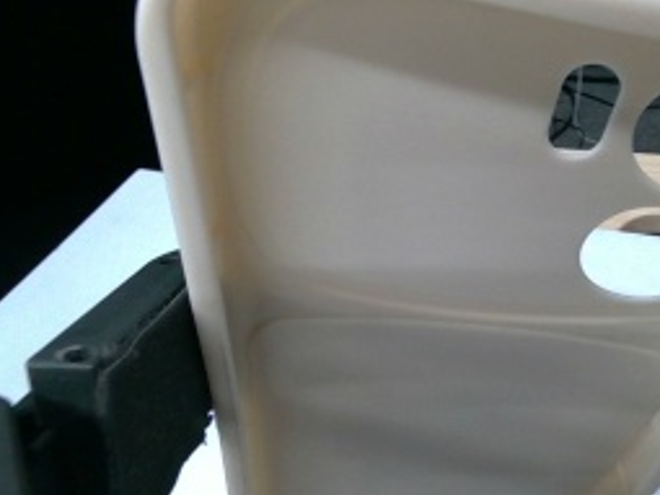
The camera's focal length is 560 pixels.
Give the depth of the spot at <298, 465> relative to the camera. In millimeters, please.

104 mm

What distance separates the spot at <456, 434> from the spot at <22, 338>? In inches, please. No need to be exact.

21 in

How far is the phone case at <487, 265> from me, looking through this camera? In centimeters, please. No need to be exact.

7 cm

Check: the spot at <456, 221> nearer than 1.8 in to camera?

no

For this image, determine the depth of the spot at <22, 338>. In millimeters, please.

540 mm

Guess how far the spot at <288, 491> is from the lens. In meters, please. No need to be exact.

0.11 m

